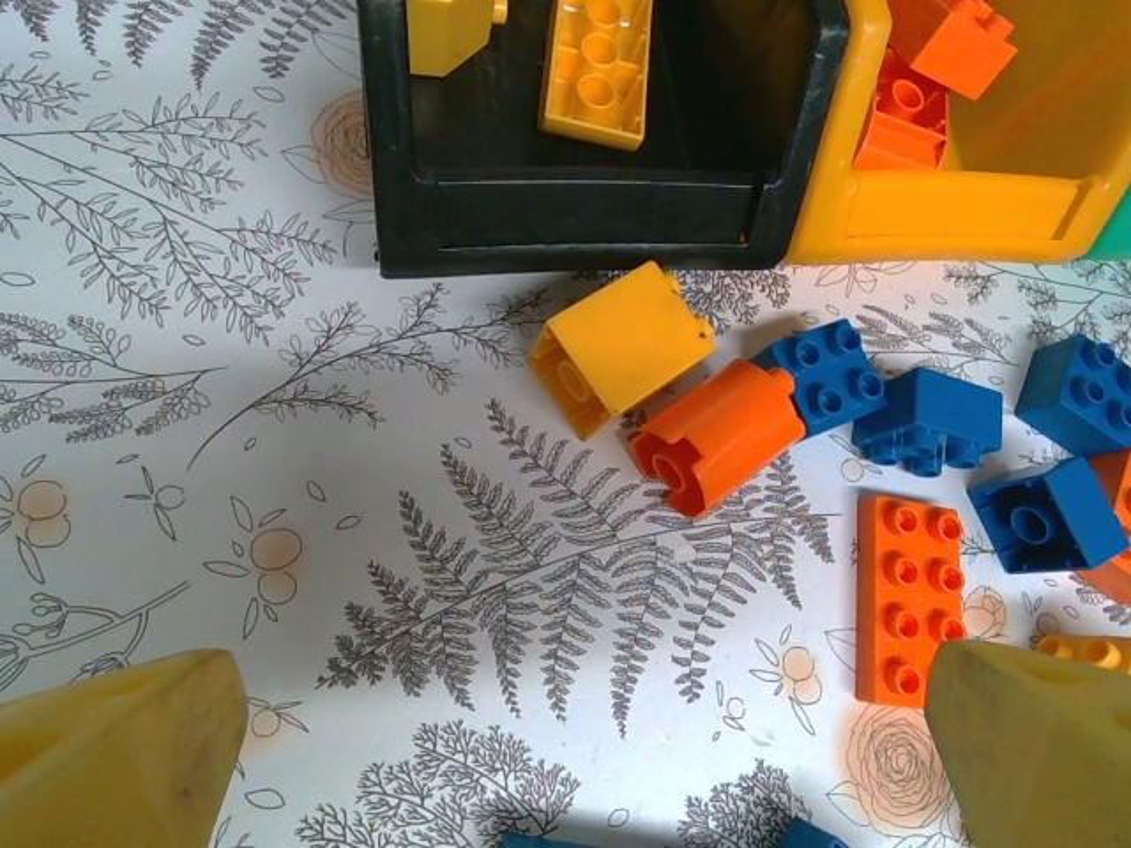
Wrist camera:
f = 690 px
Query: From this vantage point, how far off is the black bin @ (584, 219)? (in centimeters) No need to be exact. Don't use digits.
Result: Nineteen centimetres.
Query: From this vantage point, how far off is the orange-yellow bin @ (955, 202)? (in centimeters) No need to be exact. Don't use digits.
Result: Twenty-two centimetres.
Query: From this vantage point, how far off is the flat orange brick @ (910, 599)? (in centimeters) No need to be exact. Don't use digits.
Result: Twenty-one centimetres.
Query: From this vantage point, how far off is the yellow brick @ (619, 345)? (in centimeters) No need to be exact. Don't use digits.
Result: Nineteen centimetres.
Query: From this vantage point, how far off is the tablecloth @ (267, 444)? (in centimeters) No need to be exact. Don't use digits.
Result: Nineteen centimetres.
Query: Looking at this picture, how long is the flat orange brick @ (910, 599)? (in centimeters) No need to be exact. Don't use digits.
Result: Six centimetres.
